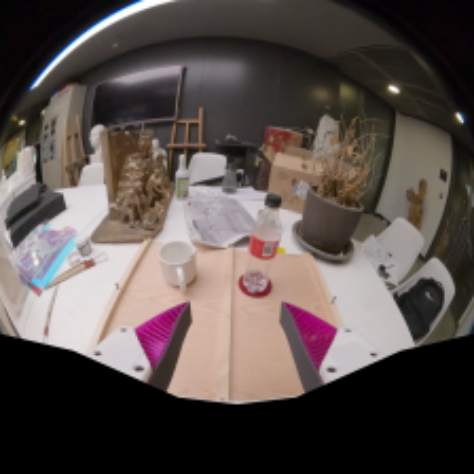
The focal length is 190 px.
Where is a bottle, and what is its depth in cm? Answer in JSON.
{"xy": [267, 231], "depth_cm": 36.1}
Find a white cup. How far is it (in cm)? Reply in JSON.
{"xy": [178, 254], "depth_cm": 47.1}
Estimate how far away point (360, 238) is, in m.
2.26
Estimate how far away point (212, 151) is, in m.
2.25
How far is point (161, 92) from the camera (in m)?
1.67
